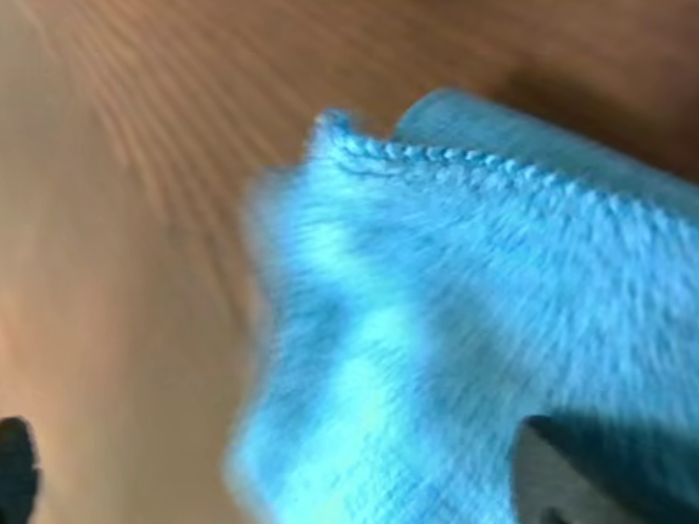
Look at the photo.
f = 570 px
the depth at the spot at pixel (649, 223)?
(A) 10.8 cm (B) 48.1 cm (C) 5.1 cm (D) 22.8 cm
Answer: (A)
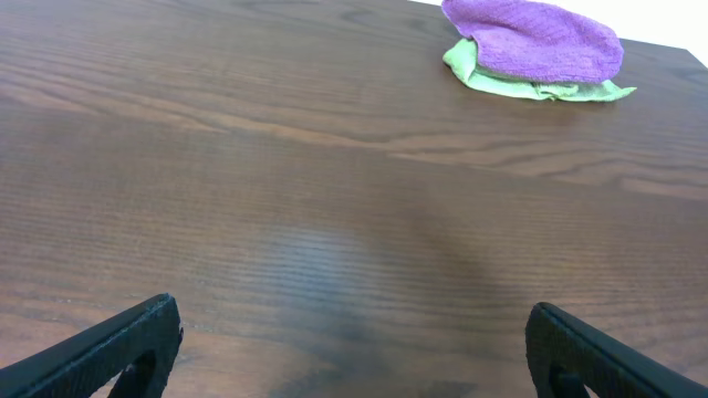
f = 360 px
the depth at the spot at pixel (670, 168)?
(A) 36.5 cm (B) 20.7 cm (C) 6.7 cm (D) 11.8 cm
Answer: (A)
